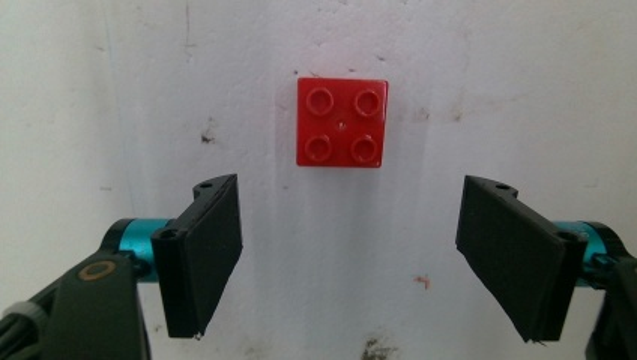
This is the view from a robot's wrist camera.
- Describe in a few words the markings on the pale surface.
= dark smudges and scuffs
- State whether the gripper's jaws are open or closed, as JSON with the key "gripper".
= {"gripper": "open"}
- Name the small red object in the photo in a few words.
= toy building brick
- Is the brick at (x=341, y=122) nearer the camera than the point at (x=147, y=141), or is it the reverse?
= brick at (x=341, y=122)
